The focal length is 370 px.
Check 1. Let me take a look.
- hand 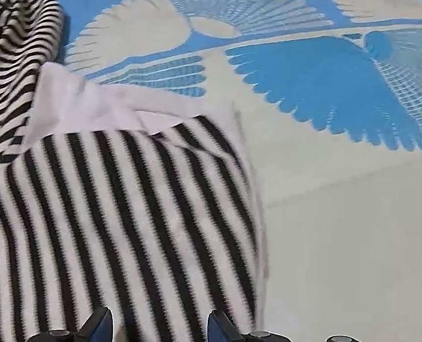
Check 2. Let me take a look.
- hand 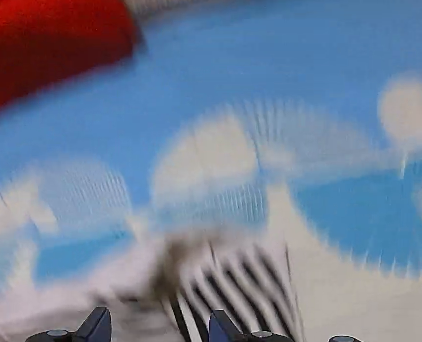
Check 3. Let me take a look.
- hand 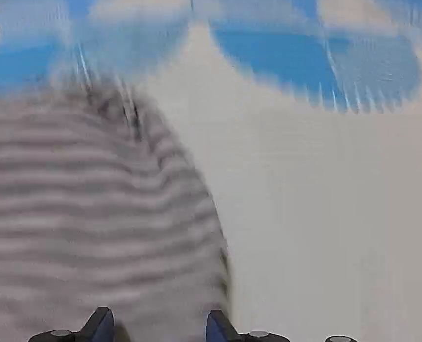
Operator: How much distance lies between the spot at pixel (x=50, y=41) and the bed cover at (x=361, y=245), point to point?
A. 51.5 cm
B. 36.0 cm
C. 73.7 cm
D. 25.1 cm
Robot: B
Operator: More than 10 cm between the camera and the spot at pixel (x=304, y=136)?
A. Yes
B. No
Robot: A
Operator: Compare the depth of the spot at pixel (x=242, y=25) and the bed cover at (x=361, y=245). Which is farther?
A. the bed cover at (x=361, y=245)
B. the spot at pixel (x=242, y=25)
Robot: B
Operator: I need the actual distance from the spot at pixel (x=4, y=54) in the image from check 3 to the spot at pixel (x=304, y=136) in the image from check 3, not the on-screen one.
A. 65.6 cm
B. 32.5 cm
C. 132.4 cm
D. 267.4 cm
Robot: B
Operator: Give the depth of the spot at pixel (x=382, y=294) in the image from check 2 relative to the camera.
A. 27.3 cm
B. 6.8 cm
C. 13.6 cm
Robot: A
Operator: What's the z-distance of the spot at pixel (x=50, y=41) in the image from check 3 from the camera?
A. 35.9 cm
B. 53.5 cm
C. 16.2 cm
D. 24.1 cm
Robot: A
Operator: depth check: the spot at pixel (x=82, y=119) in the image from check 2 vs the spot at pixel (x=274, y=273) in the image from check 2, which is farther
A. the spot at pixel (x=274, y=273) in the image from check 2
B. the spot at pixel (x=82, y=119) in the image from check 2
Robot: B
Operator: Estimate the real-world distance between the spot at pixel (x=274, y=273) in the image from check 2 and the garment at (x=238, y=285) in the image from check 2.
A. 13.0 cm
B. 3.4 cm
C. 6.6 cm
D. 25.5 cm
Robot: B
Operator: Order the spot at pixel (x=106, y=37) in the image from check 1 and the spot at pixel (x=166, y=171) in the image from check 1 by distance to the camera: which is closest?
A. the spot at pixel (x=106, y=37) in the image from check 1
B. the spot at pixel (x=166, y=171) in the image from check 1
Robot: B
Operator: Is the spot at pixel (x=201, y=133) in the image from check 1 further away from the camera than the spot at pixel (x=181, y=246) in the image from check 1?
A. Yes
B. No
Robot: A
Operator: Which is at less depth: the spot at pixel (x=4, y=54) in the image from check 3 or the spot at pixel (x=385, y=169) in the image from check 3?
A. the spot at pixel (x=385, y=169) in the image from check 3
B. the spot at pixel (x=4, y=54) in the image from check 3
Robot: A
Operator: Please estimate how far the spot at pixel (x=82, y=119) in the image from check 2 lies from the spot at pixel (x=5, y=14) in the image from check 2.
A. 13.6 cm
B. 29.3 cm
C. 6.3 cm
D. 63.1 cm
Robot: B
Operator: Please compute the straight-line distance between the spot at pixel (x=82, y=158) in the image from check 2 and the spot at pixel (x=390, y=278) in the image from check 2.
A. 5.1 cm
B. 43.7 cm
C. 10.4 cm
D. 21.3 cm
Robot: B
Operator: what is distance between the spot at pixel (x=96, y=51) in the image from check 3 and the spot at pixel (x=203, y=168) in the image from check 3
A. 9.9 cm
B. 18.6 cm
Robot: B
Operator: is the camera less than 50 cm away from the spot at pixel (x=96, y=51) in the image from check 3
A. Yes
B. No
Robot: A
